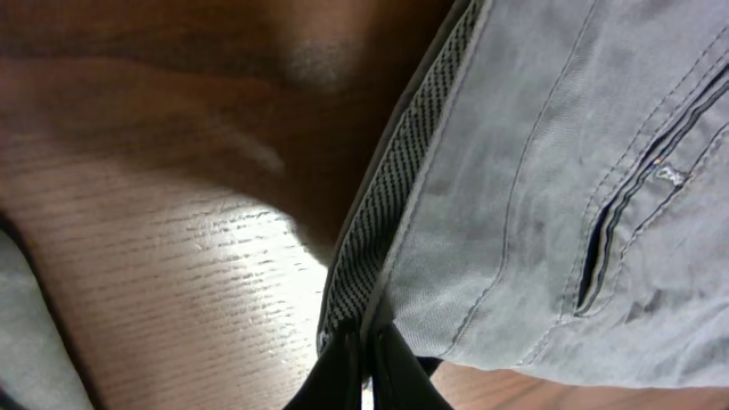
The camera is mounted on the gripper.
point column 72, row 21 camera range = 73 mm
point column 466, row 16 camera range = 95 mm
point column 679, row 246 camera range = 174 mm
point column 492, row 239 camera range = 135 mm
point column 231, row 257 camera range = 110 mm
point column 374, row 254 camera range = 113 mm
